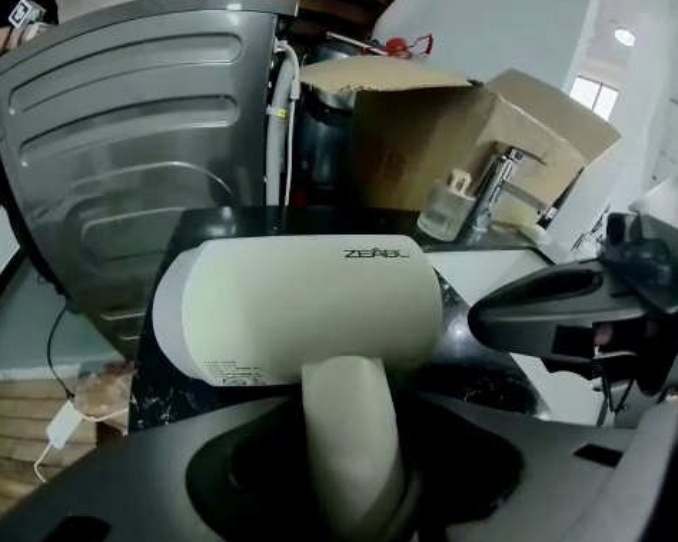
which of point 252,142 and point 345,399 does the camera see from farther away Point 252,142.
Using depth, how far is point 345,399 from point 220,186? About 0.397 m apart.
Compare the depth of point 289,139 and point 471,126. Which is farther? I think point 289,139.
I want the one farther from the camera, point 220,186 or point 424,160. That would be point 424,160.
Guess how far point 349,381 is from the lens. Around 0.076 m.
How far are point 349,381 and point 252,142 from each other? About 0.381 m apart.
